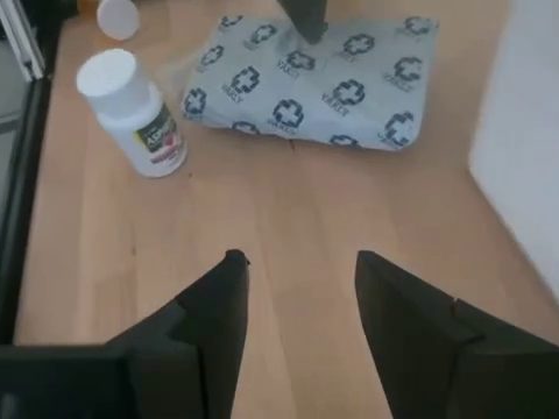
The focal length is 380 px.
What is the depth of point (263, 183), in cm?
29.4
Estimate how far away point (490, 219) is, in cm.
24.9
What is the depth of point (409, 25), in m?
0.287
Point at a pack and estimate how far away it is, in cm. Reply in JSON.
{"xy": [313, 82], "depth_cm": 27.7}
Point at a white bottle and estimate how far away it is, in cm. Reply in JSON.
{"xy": [134, 111], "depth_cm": 25.8}
